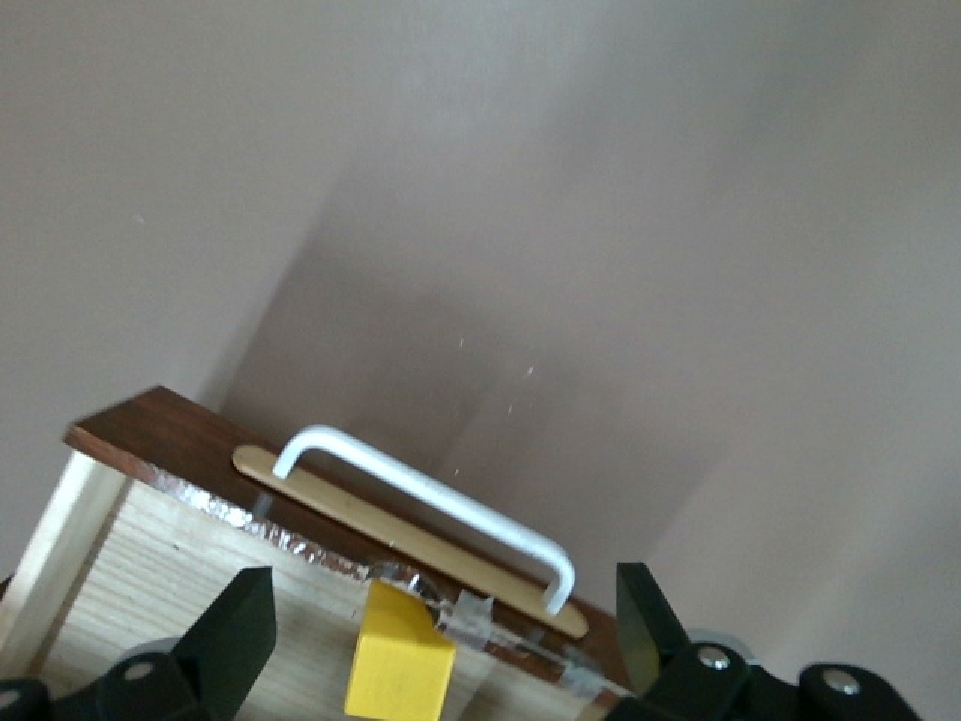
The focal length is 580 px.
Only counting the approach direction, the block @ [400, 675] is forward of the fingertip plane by 11.2 cm.
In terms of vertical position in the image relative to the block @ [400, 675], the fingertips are further up.
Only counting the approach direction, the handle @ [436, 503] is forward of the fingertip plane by 12.6 cm.
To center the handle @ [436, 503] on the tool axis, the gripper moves 1.2 cm to the left and 2.6 cm down.
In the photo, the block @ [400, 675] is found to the left of the gripper.
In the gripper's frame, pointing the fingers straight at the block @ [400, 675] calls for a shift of 3.0 cm to the left and 11.0 cm down.
